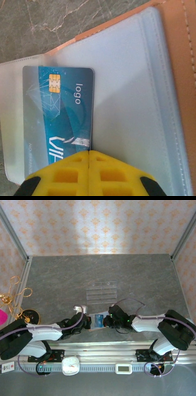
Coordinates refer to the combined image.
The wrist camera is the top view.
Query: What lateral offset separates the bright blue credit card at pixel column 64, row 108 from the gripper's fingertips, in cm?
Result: 1.5 centimeters to the left.
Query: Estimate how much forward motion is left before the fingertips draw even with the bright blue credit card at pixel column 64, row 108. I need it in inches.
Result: 0.5 inches.
